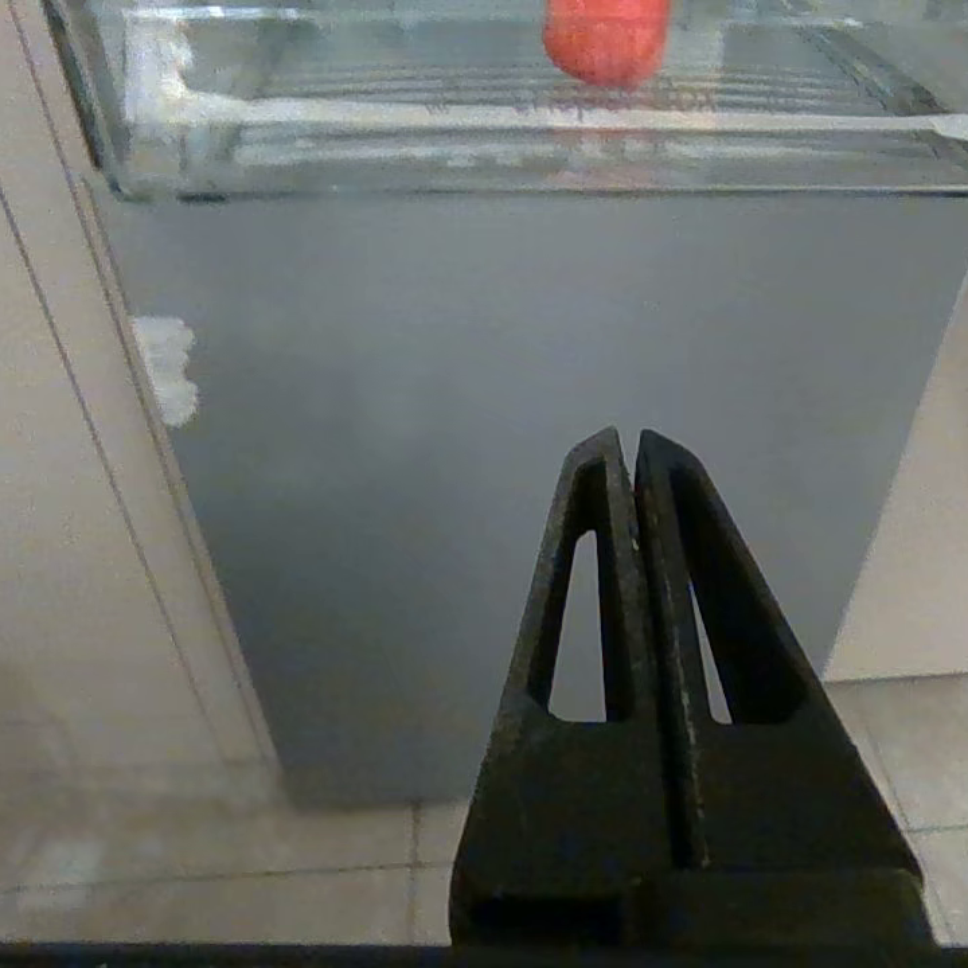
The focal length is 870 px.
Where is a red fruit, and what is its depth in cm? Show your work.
Pixel: (592, 58)
Edges: (545, 43), (664, 43)
Apparent size = 664 - 545 = 119 px
Actual size: about 6.3 cm
Distance = focal length * actual size / apparent size = 870 * 6.3 / 119 = 46.1 cm
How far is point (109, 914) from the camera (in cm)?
97.9
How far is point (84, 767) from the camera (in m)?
1.089
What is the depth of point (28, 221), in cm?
65.1
